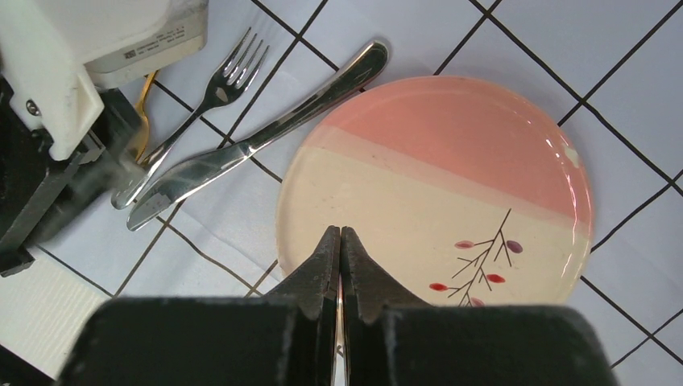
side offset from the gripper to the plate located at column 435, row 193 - right: 6 centimetres
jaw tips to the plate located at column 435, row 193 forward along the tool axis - 6 centimetres
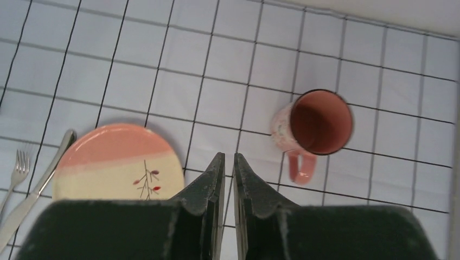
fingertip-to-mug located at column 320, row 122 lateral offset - right: 14 centimetres
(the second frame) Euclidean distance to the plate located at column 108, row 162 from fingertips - 32 centimetres
